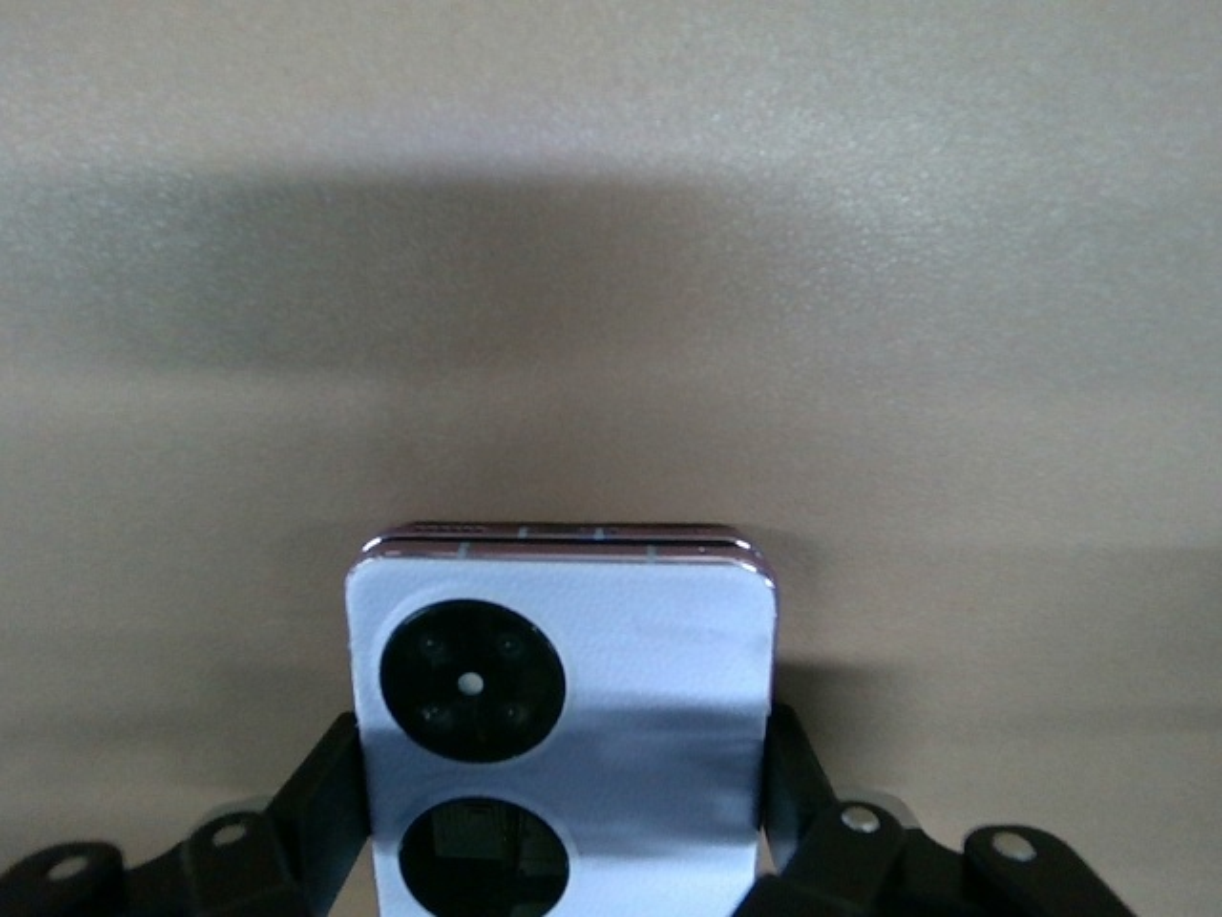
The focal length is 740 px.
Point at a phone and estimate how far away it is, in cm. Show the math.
Position in the image: (562, 682)
Edge pixels: (359, 719), (766, 719)
Size in pixels = 766 - 359 = 407 px
True size: about 7.3 cm
Distance from the camera = focal length * true size / size in pixels = 740 * 7.3 / 407 = 13.3 cm
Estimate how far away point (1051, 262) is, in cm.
12.0
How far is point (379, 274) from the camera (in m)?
0.122
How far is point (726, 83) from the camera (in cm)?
11.3
